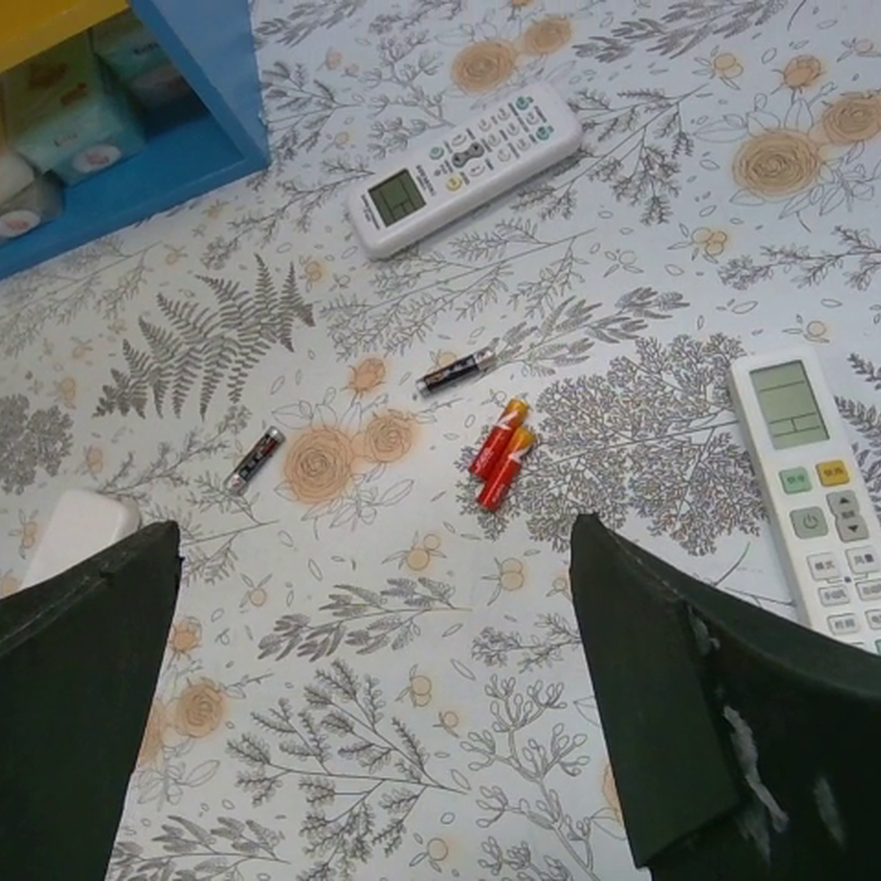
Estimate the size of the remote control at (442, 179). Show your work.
Physical span: about 12.9 cm
Edges: (357, 226), (569, 109)
Apparent span = sqrt((569 - 357)^2 + (226 - 109)^2) = 242 px
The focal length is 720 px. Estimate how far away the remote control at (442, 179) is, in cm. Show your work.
Depth = focal length * physical span / apparent span = 720 * 12.9 / 242 = 38.4 cm
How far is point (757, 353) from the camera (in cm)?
33.4
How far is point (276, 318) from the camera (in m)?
0.431
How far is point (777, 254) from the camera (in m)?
0.344
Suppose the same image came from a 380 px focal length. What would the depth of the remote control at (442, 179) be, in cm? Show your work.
Depth = focal length * physical span / apparent span = 380 * 12.9 / 242 = 20.3 cm
